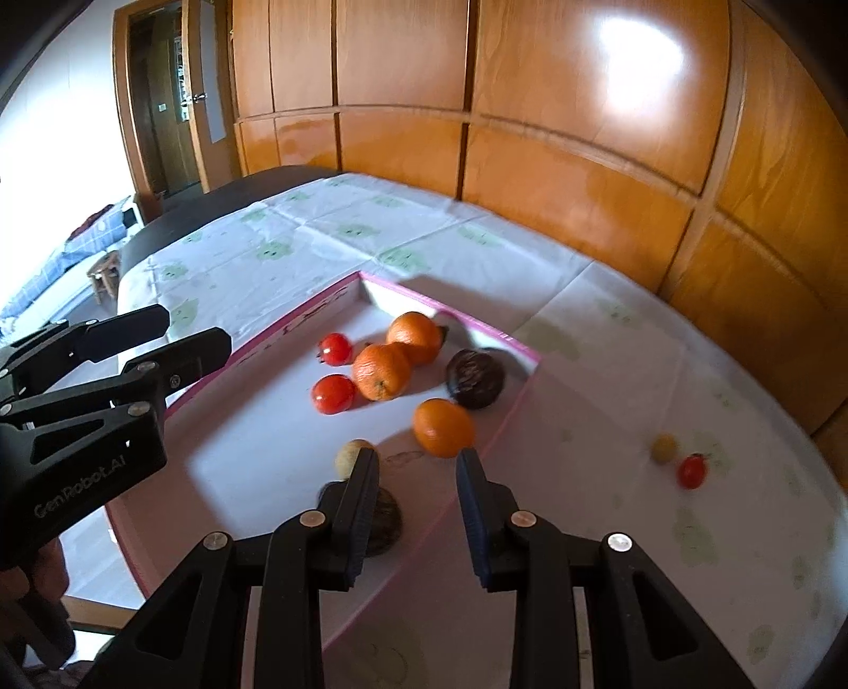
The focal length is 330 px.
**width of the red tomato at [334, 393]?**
3.0 cm.

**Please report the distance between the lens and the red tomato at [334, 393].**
21.0 cm.

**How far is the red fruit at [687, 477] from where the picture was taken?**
18.4 cm.

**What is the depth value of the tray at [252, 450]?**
20.1 cm.

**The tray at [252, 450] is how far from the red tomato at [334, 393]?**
7.3 cm.

